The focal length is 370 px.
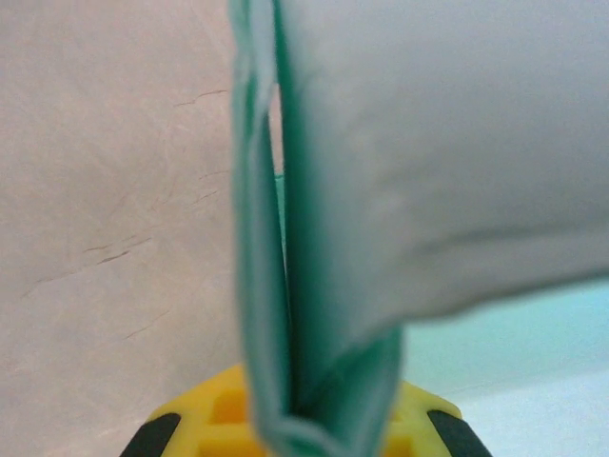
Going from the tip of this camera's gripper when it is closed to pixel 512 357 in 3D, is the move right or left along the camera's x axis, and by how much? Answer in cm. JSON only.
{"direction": "right", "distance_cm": 8.5}

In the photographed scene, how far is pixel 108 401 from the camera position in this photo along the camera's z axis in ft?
0.41

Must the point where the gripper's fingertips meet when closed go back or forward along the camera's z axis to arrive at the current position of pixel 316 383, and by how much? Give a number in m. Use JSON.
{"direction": "back", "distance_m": 0.020}

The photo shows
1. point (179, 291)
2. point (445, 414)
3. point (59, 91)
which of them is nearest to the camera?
point (445, 414)

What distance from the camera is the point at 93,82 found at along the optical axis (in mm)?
114

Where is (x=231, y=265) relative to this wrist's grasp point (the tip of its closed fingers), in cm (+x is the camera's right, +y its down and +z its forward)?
(-2.6, -2.2, 4.7)

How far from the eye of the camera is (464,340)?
0.14 meters

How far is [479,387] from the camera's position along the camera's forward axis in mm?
149

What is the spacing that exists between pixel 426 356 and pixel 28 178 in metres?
0.14

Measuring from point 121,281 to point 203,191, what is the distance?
4.1 cm

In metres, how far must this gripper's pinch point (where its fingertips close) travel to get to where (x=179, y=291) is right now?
0.06

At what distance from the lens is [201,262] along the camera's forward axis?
0.14 meters

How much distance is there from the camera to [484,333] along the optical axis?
0.471ft

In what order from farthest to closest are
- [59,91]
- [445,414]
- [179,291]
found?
[179,291] → [59,91] → [445,414]

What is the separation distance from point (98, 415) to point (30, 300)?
0.149 ft

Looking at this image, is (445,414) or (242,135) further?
(242,135)

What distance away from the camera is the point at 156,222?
127mm

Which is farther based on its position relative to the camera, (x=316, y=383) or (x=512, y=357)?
(x=512, y=357)

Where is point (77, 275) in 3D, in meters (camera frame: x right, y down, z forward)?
(-0.071, 0.015, 0.118)

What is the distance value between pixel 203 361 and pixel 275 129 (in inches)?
3.48

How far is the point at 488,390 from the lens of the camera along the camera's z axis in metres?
0.15

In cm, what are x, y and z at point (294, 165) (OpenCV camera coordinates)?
(-0.1, -2.1, 12.3)

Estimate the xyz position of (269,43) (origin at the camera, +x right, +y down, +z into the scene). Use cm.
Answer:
(-0.9, -6.0, 12.0)

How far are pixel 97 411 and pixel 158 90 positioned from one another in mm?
109

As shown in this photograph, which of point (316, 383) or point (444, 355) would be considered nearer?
point (316, 383)

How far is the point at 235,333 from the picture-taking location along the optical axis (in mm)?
144

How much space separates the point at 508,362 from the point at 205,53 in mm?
164
